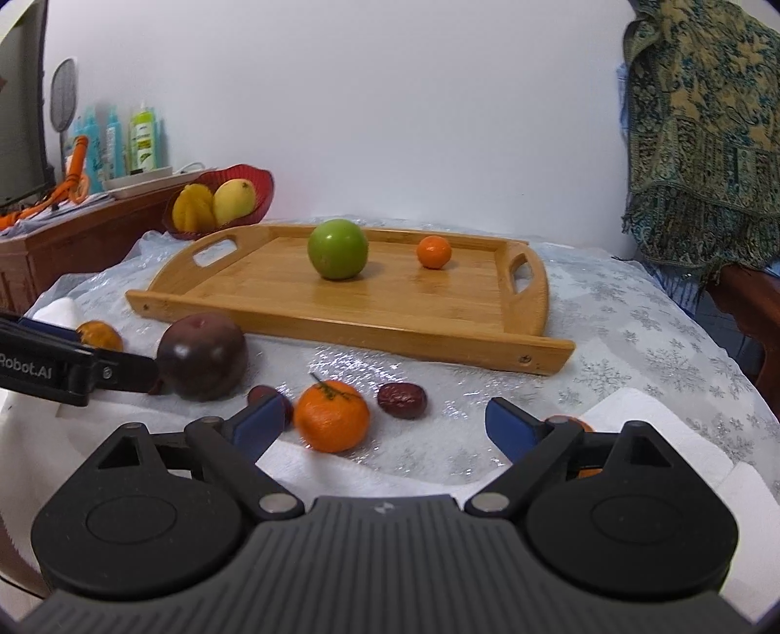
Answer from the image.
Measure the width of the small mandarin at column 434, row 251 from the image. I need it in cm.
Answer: 3.6
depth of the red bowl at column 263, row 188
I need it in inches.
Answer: 23.8
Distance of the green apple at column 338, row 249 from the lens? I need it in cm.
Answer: 32.6
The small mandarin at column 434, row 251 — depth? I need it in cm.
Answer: 36.3
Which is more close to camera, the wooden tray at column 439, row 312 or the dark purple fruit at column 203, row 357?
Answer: dark purple fruit
